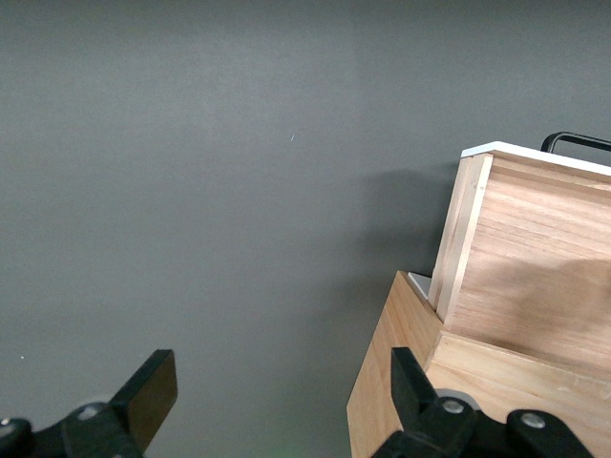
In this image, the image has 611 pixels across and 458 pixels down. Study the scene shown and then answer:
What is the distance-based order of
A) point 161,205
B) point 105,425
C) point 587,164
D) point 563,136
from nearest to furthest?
point 105,425 < point 587,164 < point 563,136 < point 161,205

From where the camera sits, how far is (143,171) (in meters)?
0.55

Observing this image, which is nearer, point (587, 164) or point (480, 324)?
point (587, 164)

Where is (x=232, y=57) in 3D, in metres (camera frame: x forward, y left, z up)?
(0.510, 0.105, 0.243)

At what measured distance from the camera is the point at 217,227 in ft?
1.85

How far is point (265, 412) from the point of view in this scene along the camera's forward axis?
635 mm

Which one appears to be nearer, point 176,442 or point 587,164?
point 587,164

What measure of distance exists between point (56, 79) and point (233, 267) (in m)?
0.37

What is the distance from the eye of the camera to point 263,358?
2.007 feet

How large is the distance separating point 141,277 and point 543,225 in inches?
22.54

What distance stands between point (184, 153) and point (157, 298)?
236 mm

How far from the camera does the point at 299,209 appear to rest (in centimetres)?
55.4

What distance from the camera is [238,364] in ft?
2.02

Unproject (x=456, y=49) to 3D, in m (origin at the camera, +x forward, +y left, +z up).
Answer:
(0.499, -0.202, 0.251)

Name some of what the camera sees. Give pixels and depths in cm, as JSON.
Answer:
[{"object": "cabinet", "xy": [378, 386], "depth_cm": 49.8}]

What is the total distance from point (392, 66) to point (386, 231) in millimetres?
233

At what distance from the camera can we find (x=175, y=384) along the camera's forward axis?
0.15 meters

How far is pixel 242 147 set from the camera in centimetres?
53.6
